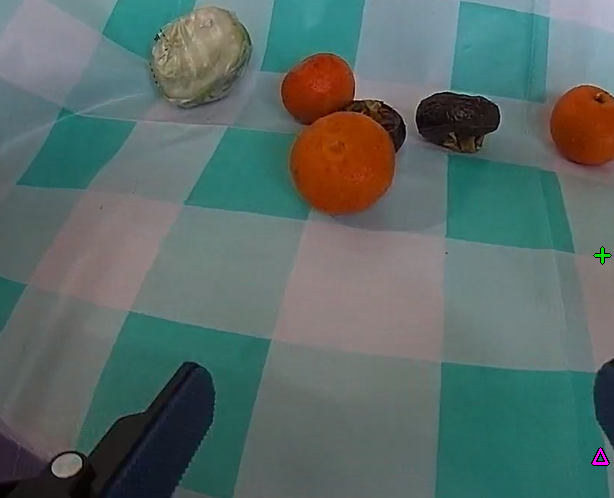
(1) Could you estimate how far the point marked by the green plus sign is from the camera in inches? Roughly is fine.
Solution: 7 in.
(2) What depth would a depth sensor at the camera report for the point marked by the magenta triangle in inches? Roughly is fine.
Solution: 5 in.
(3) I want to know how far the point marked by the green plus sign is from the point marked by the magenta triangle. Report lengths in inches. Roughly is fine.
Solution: 4 in.
